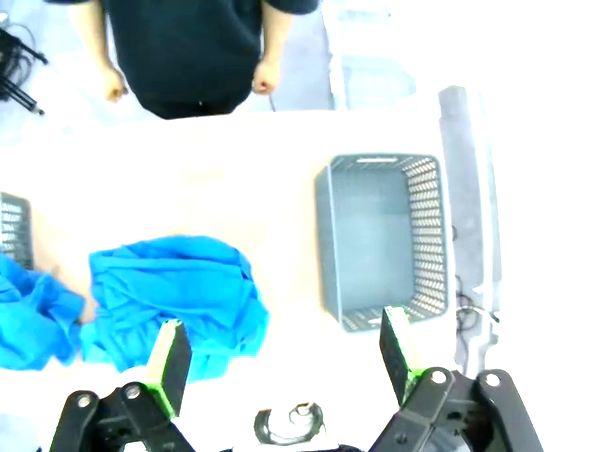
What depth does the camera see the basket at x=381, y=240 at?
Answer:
693 mm.
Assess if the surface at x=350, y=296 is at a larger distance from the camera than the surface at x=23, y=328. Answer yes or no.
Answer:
Yes.
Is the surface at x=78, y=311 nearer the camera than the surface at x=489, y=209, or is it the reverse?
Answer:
The surface at x=78, y=311.
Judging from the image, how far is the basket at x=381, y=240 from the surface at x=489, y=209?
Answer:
1398 mm.
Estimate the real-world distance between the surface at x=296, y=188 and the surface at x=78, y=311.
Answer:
492 mm.
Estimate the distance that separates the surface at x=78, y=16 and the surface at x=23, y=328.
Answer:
591 mm.
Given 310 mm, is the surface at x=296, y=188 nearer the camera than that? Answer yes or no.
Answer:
No.
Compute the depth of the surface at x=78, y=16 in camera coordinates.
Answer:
470 mm.
